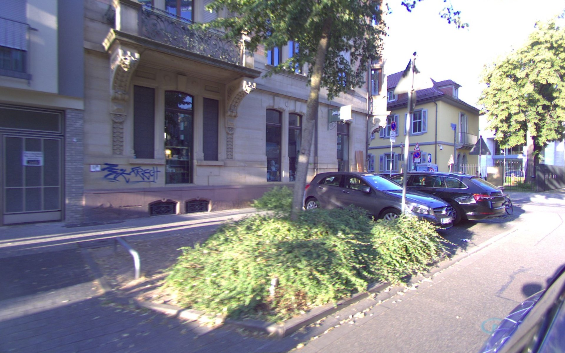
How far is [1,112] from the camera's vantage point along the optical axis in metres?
6.95

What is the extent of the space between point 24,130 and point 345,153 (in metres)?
12.8

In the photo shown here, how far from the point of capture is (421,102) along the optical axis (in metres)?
27.1

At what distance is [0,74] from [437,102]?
1113 inches

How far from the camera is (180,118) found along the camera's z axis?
569 inches

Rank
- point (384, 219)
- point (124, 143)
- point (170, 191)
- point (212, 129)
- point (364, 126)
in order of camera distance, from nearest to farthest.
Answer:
point (384, 219) < point (124, 143) < point (170, 191) < point (212, 129) < point (364, 126)

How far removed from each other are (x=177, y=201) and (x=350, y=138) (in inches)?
370

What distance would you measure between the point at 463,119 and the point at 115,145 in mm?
31931

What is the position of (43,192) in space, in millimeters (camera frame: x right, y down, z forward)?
(-6005, 486, 7445)

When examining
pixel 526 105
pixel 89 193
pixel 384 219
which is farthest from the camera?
pixel 526 105

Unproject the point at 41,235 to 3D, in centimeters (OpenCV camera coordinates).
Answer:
(-500, 127, 615)

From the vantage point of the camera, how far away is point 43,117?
7451 millimetres

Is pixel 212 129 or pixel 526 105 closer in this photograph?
pixel 212 129

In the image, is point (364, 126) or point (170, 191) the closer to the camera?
point (170, 191)

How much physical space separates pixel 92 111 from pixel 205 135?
3323 millimetres

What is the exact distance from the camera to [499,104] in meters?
23.8

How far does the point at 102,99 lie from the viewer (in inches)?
311

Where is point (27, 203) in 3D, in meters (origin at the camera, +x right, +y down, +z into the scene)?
(-6.26, 0.73, 7.27)

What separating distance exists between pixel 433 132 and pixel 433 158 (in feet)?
7.37

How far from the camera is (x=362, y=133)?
15.5m

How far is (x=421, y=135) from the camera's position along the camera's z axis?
27.1m

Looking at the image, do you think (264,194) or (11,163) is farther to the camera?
(264,194)

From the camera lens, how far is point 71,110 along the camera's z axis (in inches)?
293
